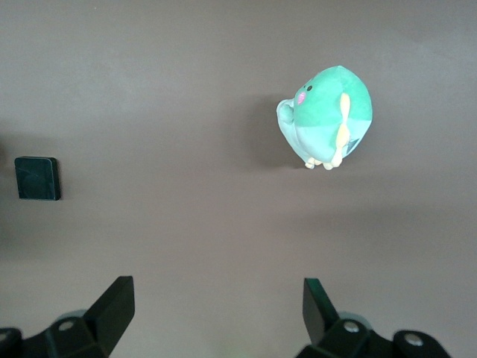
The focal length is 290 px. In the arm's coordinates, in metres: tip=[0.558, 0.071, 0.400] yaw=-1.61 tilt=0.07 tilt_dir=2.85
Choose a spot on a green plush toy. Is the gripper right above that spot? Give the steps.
Green plush toy: at (323, 123)
Spot straight below the gripper: (236, 172)
Offset right in the image ~ 0.118 m
Offset up in the image ~ 0.091 m
Image right, in the arm's axes = (cos(yaw), sin(yaw)) = (cos(-1.61), sin(-1.61)) = (-0.039, -0.999)
Image up, in the arm's axes = (-sin(yaw), cos(yaw)) = (0.999, -0.039)
Move = offset right * image right + offset up * image up = 0.118 * (-0.039, -0.999) + 0.091 * (0.999, -0.039) = (0.086, -0.121) m
New position = tip + move = (0.558, 0.071) + (0.086, -0.121) = (0.644, -0.050) m
Length of the move = sqrt(0.086**2 + (-0.121)**2) = 0.148 m
Lined up (within 0.02 m)? 0.148 >= 0.02, so no
